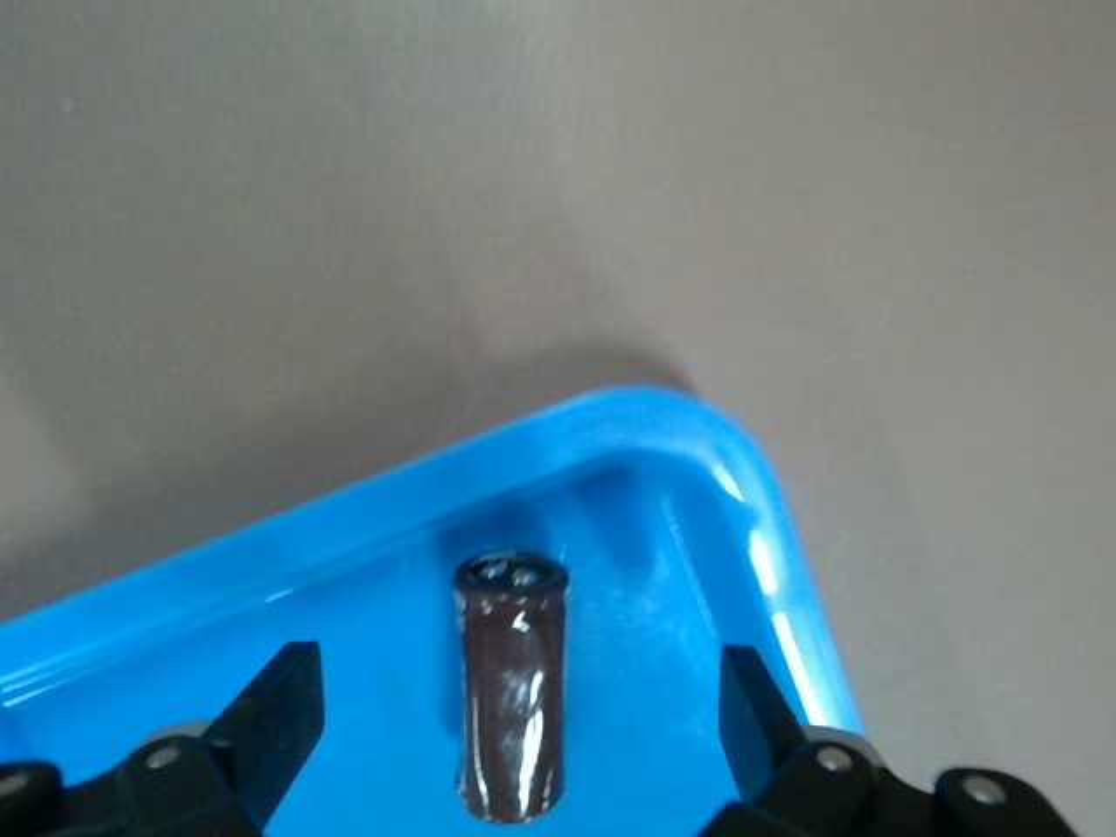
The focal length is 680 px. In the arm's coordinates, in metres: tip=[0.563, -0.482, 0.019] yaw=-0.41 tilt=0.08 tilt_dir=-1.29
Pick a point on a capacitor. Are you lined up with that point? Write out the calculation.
Capacitor: pixel (510, 686)
Spot straight below the gripper: (521, 681)
Gap right in the picture: about -0.003 m
Gap up in the picture: about 0.001 m
Picture right, in the arm's axes = (cos(yaw), sin(yaw)) = (cos(-0.41), sin(-0.41)) = (0.917, -0.399)
Picture up, in the arm's axes = (-sin(yaw), cos(yaw)) = (0.399, 0.917)
Move = gap right * picture right + gap up * picture up = -0.003 * (0.917, -0.399) + 0.001 * (0.399, 0.917) = (-0.002, 0.002) m
Target = tip + move = (0.563, -0.482) + (-0.002, 0.002) = (0.561, -0.480) m
Length of the move = sqrt((-0.002)^2 + 0.002^2) = 0.003 m
Lined up (within 0.02 m)? 0.003 < 0.02, so yes
